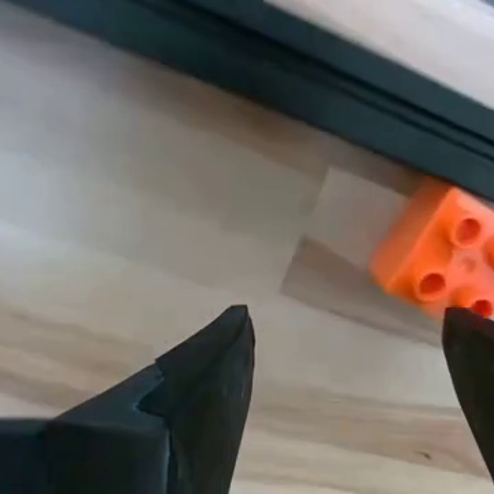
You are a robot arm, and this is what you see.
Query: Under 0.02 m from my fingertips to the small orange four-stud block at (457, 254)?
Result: No
